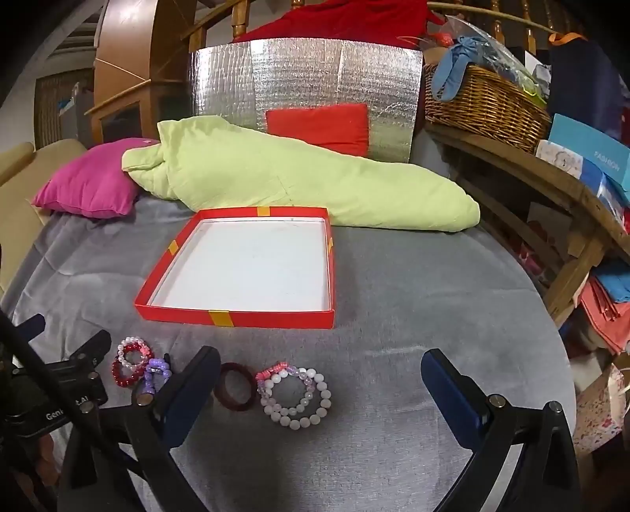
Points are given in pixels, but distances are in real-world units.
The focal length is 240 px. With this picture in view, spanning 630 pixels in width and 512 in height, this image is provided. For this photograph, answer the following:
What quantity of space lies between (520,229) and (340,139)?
0.731 meters

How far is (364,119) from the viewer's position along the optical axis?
811 mm

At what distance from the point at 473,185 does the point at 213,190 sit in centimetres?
99.4

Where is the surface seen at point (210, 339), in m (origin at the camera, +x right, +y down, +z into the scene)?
(-0.126, 0.072, 0.254)

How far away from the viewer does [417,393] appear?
0.213 meters

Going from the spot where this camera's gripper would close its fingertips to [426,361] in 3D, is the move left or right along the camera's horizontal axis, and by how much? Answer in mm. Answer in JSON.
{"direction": "right", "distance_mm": 49}

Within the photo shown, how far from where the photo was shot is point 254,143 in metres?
0.445

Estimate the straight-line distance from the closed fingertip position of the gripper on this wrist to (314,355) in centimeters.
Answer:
12.8

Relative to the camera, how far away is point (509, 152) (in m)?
0.382

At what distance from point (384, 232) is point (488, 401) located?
0.429 m

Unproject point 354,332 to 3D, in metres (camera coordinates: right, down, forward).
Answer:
(0.041, 0.063, 0.273)

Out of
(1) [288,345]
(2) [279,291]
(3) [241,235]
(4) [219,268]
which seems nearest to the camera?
(1) [288,345]

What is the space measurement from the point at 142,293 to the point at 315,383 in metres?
0.262

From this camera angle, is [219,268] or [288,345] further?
[219,268]

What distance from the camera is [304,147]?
0.480 m

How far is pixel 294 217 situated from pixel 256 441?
391 millimetres

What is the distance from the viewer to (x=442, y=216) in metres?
0.444

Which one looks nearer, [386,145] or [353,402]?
[353,402]

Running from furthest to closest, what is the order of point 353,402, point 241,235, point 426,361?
point 241,235, point 353,402, point 426,361

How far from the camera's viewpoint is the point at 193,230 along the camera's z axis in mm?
425

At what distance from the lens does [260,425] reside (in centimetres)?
18.7

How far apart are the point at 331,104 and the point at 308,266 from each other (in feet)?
2.725

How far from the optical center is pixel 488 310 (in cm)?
30.8

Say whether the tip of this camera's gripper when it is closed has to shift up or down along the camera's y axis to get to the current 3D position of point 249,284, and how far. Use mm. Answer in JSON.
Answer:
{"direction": "up", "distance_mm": 26}

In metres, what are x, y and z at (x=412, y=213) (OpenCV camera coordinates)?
(0.185, -0.128, 0.445)

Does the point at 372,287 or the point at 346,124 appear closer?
the point at 372,287

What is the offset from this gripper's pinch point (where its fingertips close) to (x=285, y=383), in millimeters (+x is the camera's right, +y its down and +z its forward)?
(-34, 67, 92)
